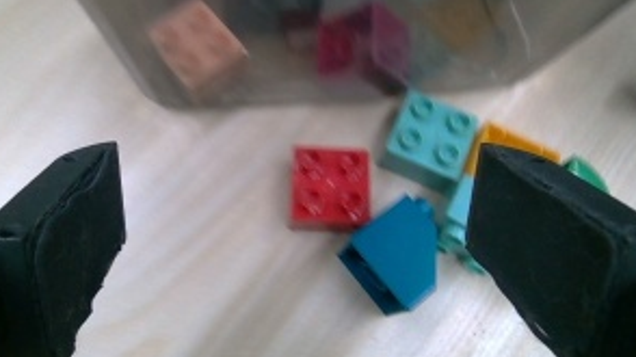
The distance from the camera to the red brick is 0.191 m.
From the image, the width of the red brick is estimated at 0.032 m.
